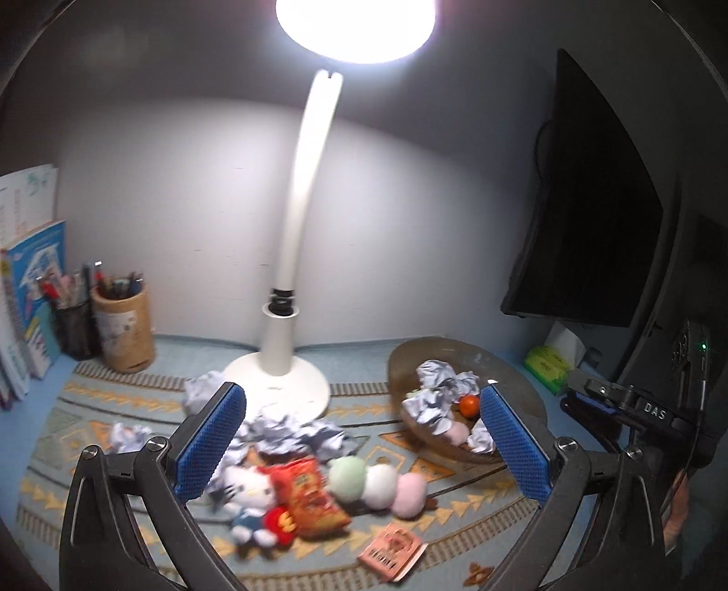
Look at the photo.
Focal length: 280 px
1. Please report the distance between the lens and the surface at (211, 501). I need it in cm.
~20.1 centimetres
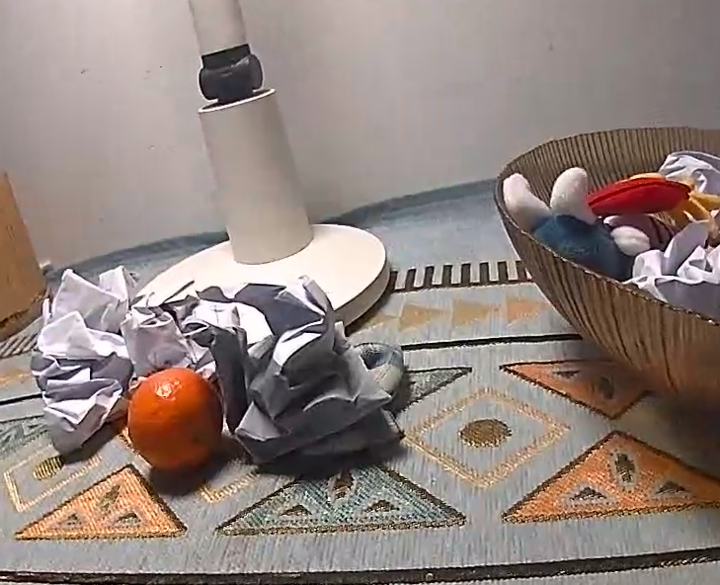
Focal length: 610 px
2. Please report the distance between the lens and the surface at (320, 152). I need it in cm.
~41.8 centimetres
